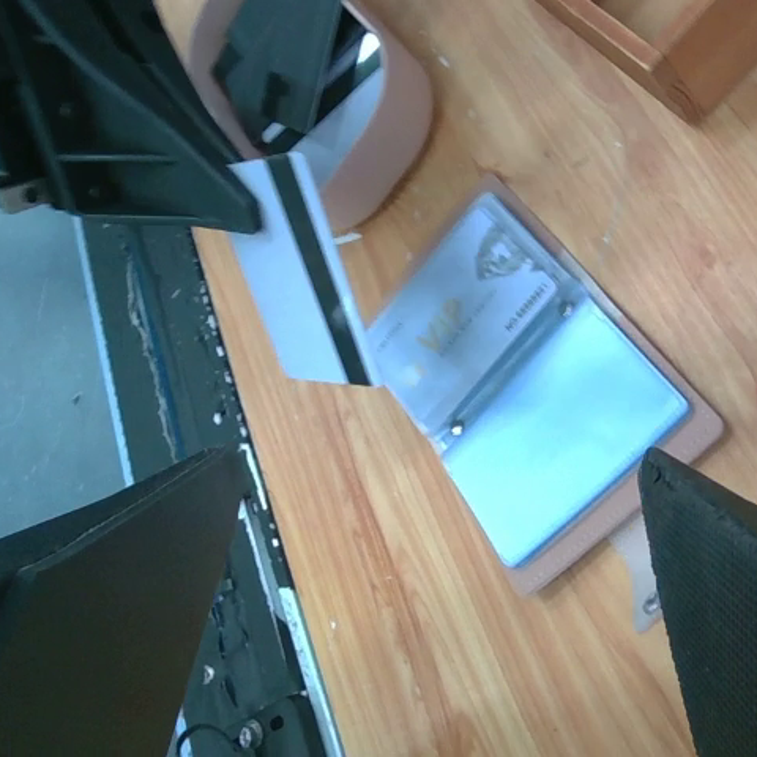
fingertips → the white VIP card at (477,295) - 0.153 m
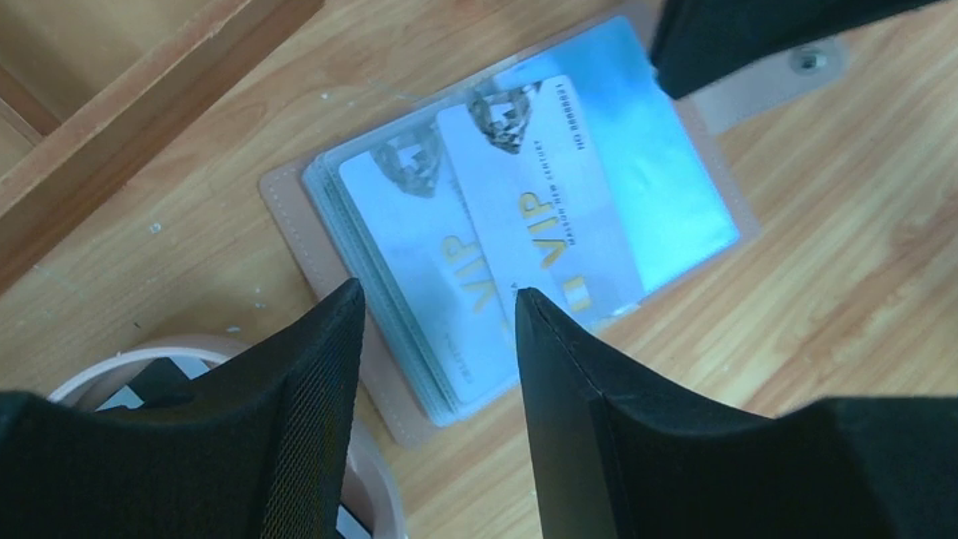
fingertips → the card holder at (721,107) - 0.152 m
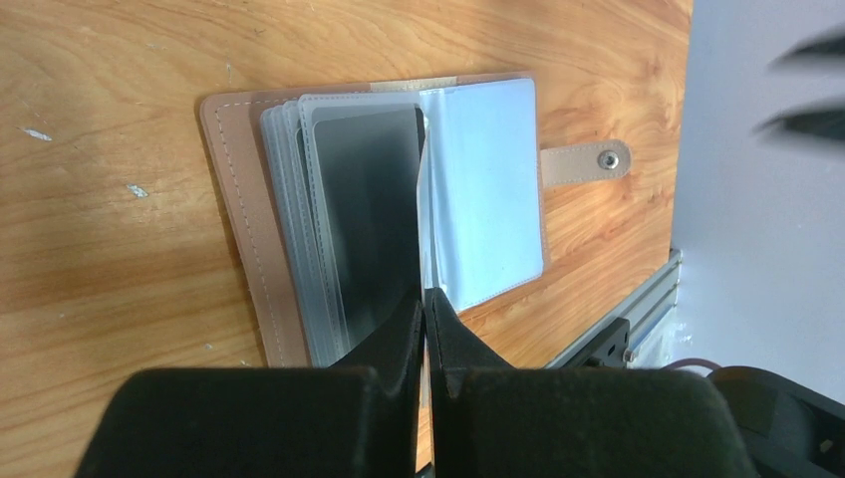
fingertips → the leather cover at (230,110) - 0.084 m
